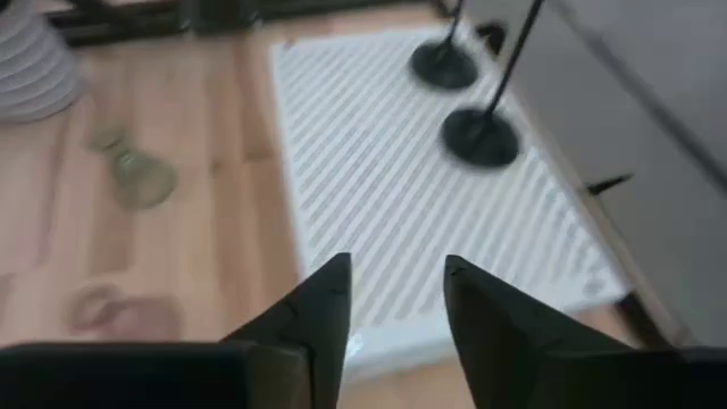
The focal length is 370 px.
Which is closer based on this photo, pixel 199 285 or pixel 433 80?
pixel 433 80

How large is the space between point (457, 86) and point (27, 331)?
47.7 cm

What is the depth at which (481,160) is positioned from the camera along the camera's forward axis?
0.300 meters

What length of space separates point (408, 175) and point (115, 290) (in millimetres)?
326

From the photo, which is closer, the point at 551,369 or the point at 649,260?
the point at 551,369

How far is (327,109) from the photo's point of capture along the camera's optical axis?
1.081 feet

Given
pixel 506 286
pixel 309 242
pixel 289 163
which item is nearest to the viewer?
pixel 506 286

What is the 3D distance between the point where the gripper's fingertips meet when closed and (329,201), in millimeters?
178

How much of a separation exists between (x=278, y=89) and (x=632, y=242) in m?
1.482

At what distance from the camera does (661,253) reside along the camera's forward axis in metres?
1.324

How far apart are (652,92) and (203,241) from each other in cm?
212.1

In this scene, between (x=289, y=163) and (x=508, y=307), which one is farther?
(x=289, y=163)

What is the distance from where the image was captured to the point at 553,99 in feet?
5.560

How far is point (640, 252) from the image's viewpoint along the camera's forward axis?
4.346 feet

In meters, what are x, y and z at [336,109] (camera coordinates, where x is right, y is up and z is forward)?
(-0.026, 0.087, 0.330)

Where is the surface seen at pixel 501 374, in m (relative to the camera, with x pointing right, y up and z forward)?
(0.026, -0.032, 0.069)

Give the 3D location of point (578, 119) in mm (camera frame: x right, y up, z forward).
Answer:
(959, 392, 1639)

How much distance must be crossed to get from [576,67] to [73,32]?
6.537 ft

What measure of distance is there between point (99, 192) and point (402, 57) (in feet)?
1.271

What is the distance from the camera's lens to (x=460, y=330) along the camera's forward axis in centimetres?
8.8

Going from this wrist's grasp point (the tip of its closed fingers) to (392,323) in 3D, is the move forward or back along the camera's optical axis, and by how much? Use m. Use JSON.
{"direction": "forward", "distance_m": 0.127}

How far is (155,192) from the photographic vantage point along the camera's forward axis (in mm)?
440

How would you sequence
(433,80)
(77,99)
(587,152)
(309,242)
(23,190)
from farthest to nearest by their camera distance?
(587,152) > (77,99) > (23,190) > (433,80) > (309,242)

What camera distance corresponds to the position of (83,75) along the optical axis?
534 millimetres

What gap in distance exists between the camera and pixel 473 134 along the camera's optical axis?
301 millimetres

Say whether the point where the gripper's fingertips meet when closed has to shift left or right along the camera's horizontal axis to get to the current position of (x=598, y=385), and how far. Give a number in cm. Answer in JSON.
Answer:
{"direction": "right", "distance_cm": 1.8}

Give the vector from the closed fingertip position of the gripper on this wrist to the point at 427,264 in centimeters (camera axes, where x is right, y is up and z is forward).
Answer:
(3.3, -2.1, 14.9)
